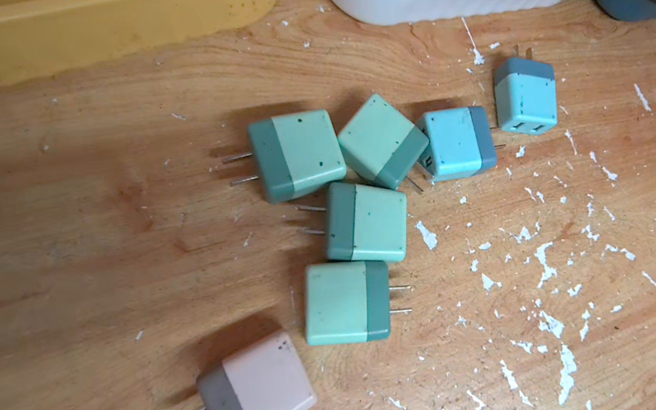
(1) Measure the point at (578, 66) to the wooden tabletop at pixel (33, 241), straight line. (in centimeters)
Solution: 38.4 cm.
(2) Measure the point at (247, 2) to the point at (362, 190), straight line. (in centimeters)
Solution: 11.3 cm.
(3) Measure the point at (474, 390) to the point at (602, 137), straight line. (in centimeters)
Solution: 22.6 cm.
(4) Measure the point at (105, 140) to the point at (432, 99), straight line. (in centimeters)
Solution: 19.7 cm.
(5) Depth order question: does the point at (474, 390) come after the point at (432, 99) going away from the camera?
Solution: No.
(6) Which is nearest the camera out of the point at (602, 137) and the point at (105, 140)?
Solution: The point at (105, 140).
(7) The wooden tabletop at pixel (33, 241) is it farther from camera than the point at (578, 66)?
Solution: No.
